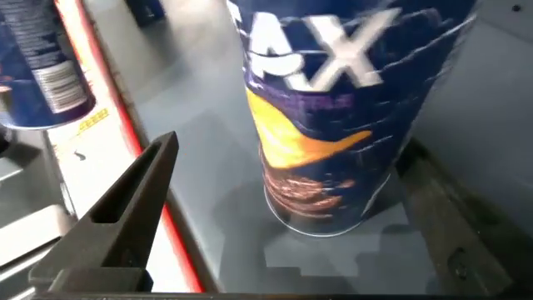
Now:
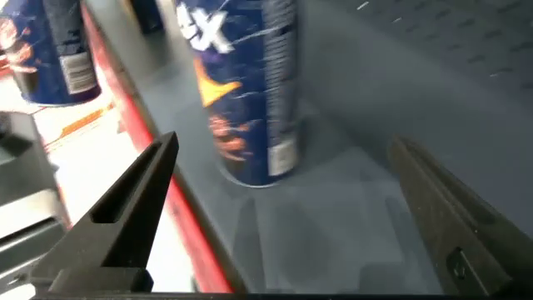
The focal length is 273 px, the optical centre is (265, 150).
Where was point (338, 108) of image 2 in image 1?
hidden
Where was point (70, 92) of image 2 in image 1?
[55, 110]
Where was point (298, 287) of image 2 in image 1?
out of view
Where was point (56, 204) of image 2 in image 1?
[65, 220]
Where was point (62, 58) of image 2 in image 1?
[37, 72]
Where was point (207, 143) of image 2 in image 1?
[220, 170]
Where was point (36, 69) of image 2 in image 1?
[7, 88]
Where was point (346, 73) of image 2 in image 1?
hidden
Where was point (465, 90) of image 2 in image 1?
out of view
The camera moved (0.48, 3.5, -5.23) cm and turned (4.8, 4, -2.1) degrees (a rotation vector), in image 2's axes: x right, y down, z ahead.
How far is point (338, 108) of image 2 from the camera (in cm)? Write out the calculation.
Match in image 1: hidden, so can't triangulate
Depth by eye ≈ 26.3 cm
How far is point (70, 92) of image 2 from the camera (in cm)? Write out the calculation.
Match in image 1: (55, 110)
Lens distortion: small
With the camera's turn undone = (55, 110) rotated by (-4.8, -4, 2.1) degrees = (27, 123)
Disparity in x = 27 − 70 = -43 px
Pixels from centre = 27 − 265 = -238 px
Depth = (focal length × move right − pixels from centre × move ahead) / disparity = (273 × 0.48 − (-238) × (-5.23)) / (-43) = (131.04 − 1244.74) / (-43) = -1113.7 / (-43) = 25.9 cm
